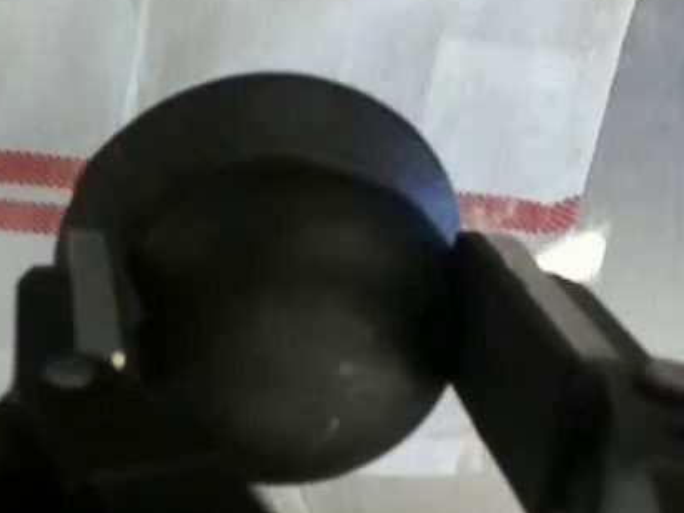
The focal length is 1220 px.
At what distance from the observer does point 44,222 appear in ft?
1.125

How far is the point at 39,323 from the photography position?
137 millimetres

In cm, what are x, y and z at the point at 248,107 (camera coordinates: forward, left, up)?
(17.1, 1.3, 2.1)

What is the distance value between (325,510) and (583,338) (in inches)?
10.23

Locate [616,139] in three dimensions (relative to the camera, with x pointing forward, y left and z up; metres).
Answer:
(0.375, -0.076, 0.034)

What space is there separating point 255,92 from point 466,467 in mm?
248

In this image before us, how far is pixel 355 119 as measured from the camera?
173mm

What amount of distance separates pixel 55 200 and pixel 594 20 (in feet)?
0.521

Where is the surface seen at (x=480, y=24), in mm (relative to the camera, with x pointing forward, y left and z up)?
(354, -37, 65)

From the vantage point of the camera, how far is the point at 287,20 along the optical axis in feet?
1.117

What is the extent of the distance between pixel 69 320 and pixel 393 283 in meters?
0.045

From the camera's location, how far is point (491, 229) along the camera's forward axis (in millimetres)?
375

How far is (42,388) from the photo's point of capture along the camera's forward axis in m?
0.122

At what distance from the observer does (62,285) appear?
14.8 centimetres

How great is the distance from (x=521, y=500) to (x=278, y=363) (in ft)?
0.107

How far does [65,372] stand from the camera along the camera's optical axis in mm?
124

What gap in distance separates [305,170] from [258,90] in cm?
1.8

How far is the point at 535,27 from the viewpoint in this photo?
0.358m
